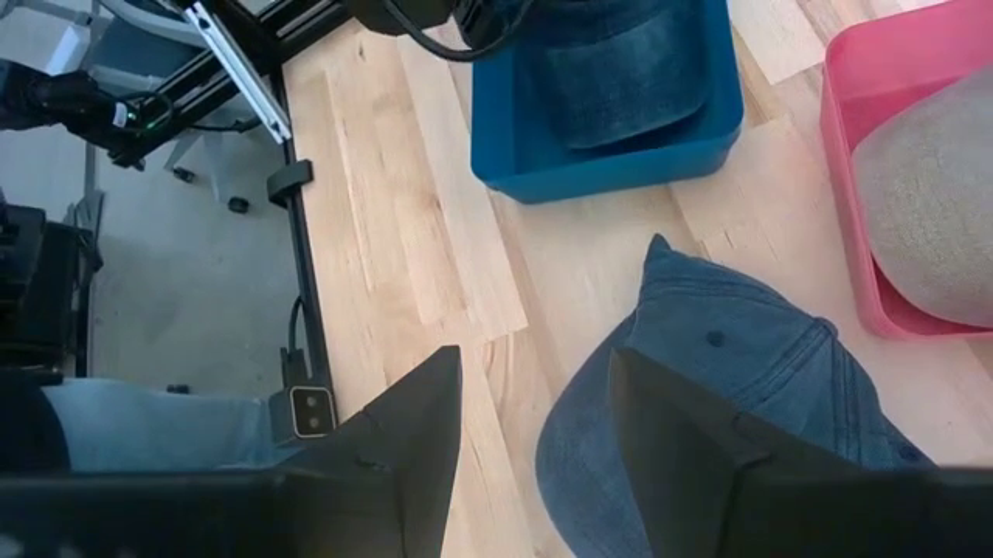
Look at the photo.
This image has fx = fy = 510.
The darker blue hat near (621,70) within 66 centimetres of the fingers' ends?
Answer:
yep
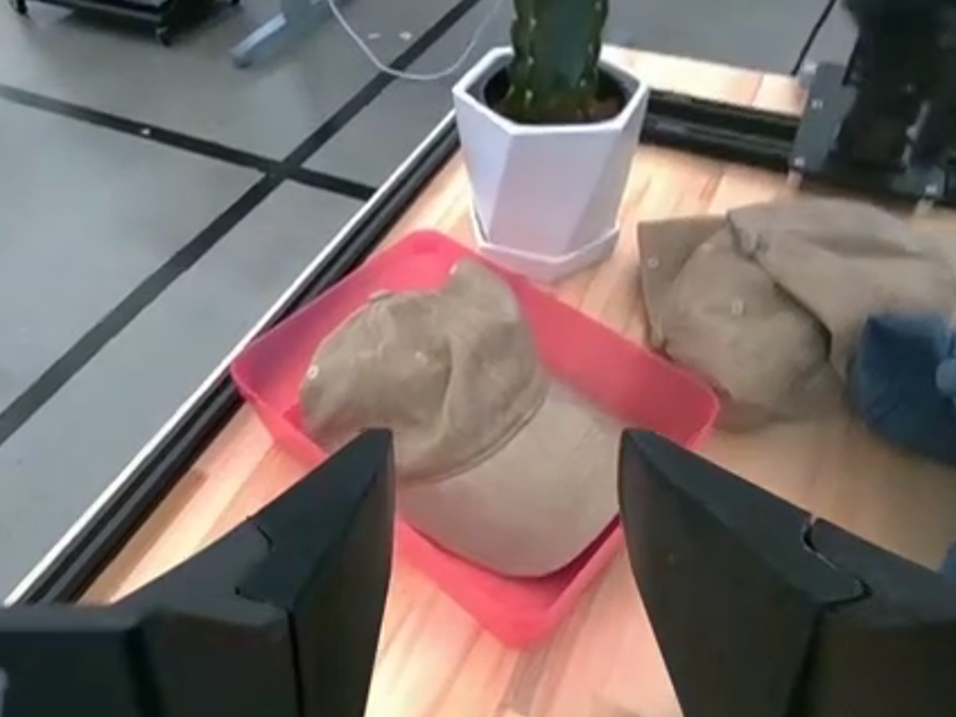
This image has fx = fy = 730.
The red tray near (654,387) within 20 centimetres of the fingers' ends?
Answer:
nope
